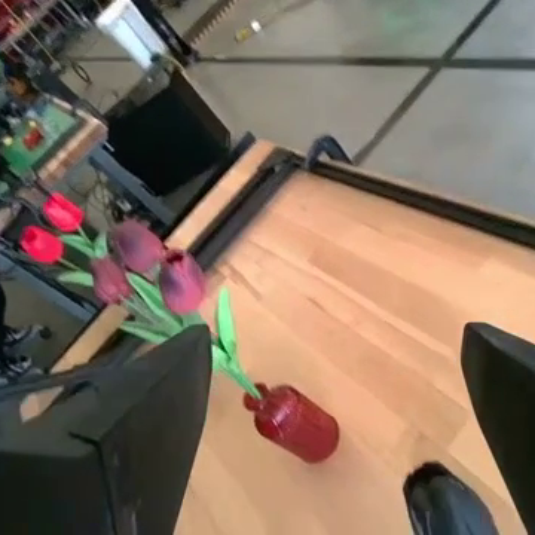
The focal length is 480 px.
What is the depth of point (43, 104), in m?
2.413
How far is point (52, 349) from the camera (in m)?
2.584
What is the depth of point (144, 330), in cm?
45.0
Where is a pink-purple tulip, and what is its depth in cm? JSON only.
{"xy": [138, 247], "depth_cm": 38.4}
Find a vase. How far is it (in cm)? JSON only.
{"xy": [297, 425], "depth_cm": 49.0}
